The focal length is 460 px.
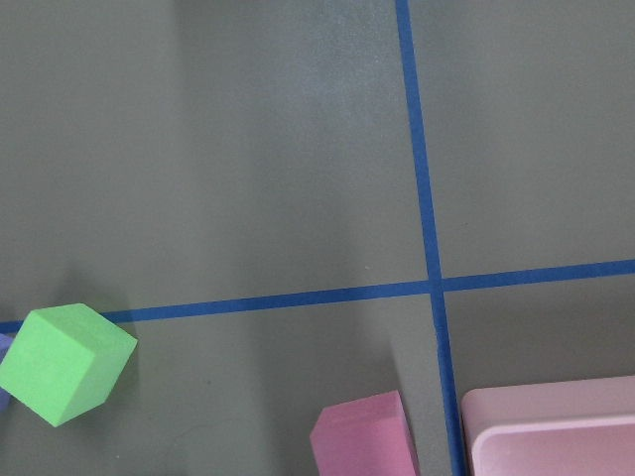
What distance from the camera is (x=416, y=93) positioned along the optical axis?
353mm

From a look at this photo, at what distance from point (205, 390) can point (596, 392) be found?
0.280 meters

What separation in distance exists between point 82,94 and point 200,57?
0.111 meters

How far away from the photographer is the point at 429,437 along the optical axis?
0.341m

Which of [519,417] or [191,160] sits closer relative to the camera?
[519,417]

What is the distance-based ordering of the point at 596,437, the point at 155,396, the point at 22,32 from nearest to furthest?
the point at 596,437 < the point at 155,396 < the point at 22,32

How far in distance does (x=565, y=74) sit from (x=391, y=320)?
0.223 metres

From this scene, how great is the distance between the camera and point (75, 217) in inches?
15.49

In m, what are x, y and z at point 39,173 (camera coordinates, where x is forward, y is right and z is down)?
(0.401, -0.244, -0.056)

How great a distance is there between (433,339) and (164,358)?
0.710ft

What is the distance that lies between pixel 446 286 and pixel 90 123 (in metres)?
0.327

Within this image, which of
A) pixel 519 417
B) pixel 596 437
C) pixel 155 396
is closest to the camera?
pixel 519 417

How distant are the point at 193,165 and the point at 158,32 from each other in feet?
0.393

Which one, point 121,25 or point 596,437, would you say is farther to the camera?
point 121,25

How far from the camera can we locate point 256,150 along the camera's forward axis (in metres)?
0.371

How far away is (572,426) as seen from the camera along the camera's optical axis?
231 millimetres

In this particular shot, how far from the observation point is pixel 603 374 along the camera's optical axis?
12.78 inches

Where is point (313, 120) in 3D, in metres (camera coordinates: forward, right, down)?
(0.365, -0.004, -0.093)

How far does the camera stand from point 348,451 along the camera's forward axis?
0.957 feet

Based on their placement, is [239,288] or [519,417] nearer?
[519,417]

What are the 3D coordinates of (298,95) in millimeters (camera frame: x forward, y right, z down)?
(368, -16, -113)

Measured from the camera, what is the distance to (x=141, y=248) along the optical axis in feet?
1.257

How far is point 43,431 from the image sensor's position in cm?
39.1
